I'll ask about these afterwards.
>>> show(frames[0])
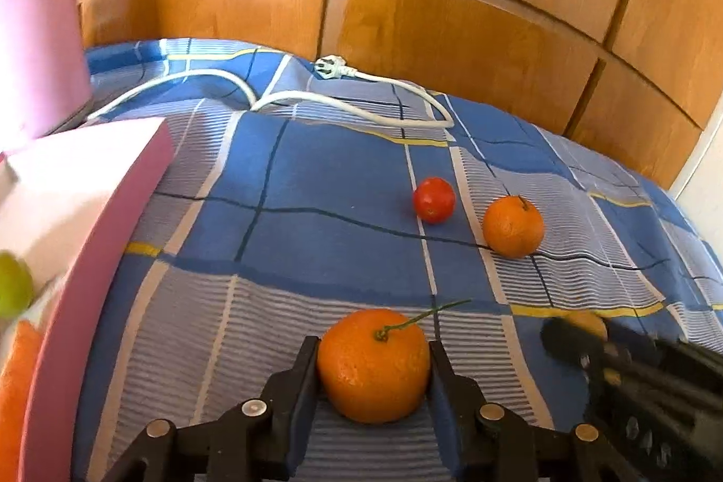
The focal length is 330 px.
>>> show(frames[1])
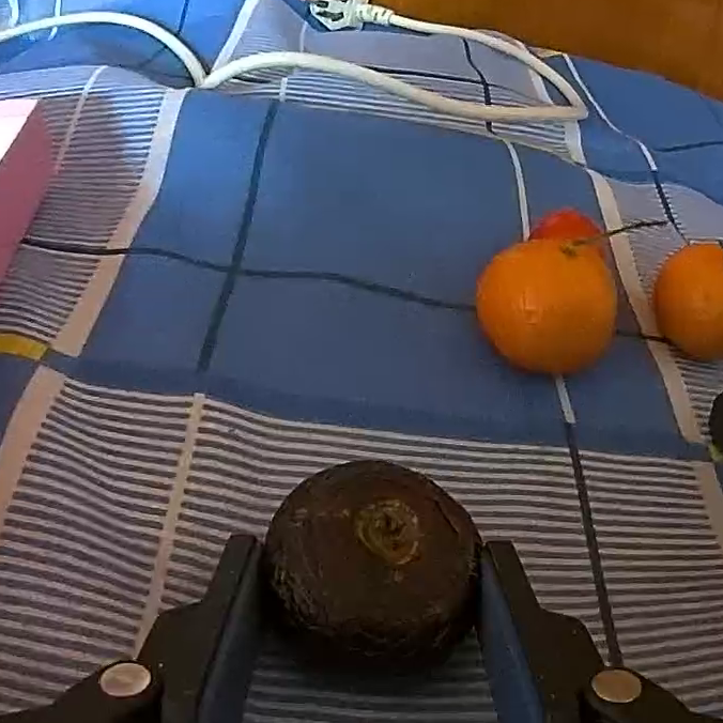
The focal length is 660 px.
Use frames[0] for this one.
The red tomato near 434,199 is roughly 1.1 inches across.
